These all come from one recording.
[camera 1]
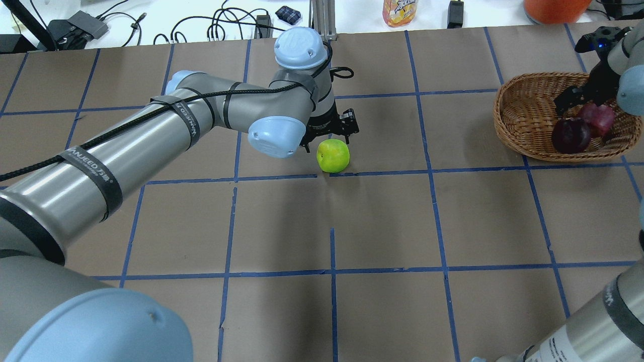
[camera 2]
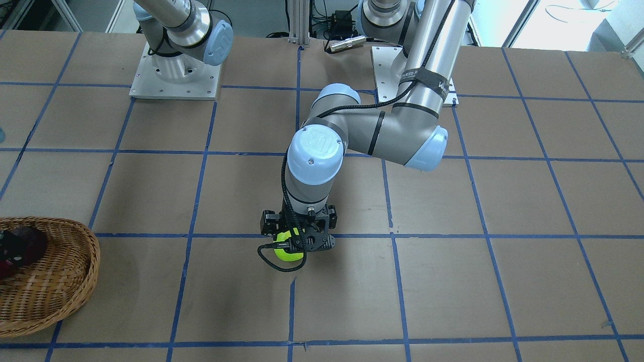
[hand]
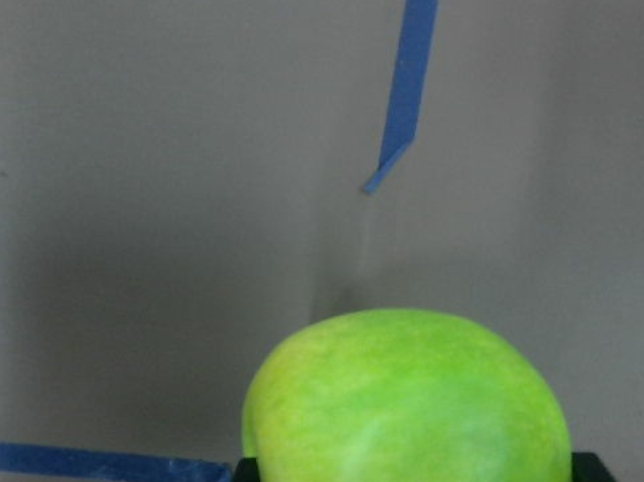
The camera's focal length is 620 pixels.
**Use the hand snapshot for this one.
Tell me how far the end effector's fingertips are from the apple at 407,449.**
2.5 cm

